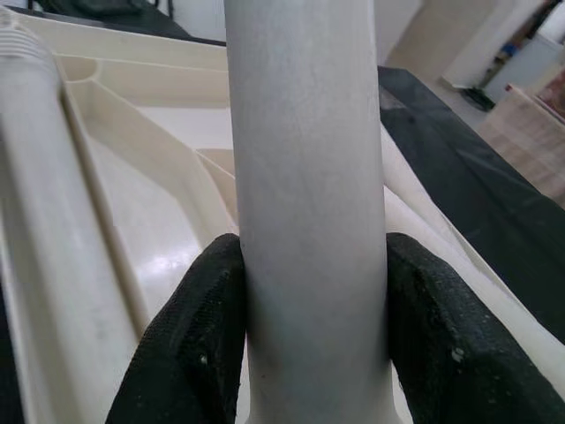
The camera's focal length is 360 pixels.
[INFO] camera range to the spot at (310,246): 72 mm
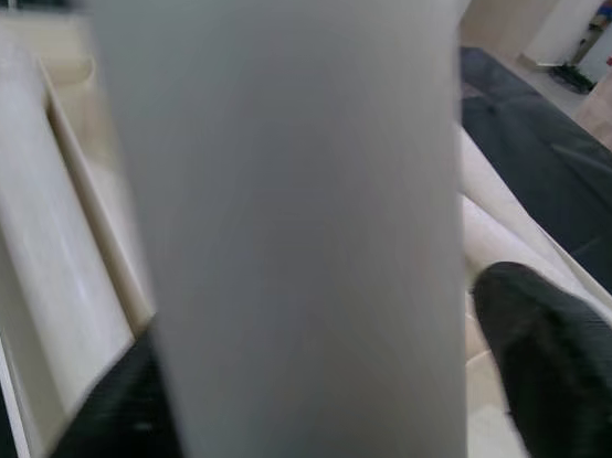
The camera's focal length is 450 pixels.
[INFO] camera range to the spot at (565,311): 69 mm
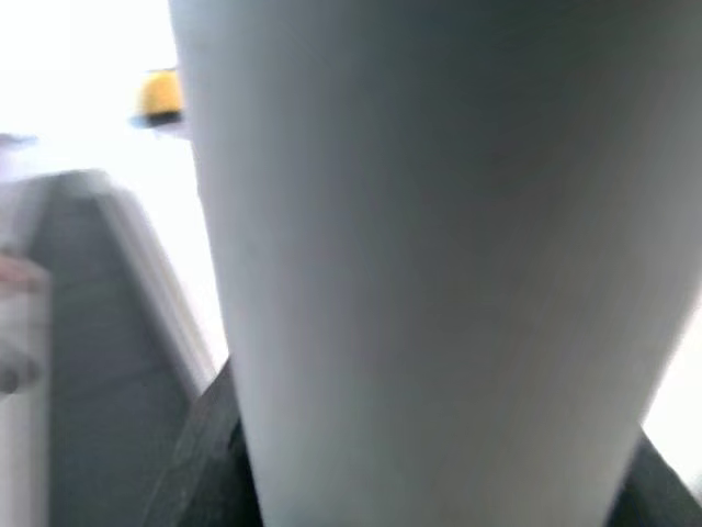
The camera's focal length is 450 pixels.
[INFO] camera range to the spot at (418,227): 41 mm
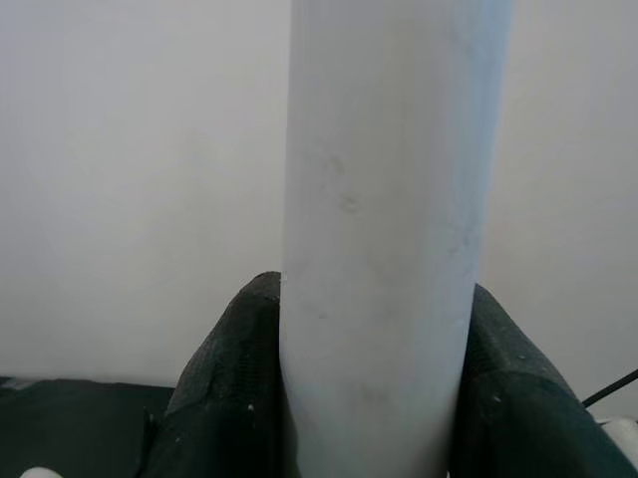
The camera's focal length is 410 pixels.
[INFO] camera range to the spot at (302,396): 63 mm
